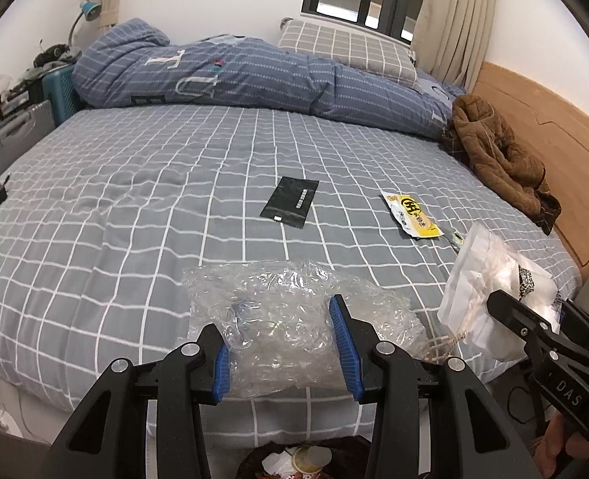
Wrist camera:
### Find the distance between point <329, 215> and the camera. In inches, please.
13.8 inches

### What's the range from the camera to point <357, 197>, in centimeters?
39.8 centimeters

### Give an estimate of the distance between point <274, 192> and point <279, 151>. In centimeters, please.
17.5 centimeters

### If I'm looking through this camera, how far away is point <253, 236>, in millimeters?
295 millimeters

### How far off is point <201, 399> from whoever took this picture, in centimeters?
5.7 centimeters

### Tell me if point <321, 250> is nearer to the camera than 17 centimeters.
no

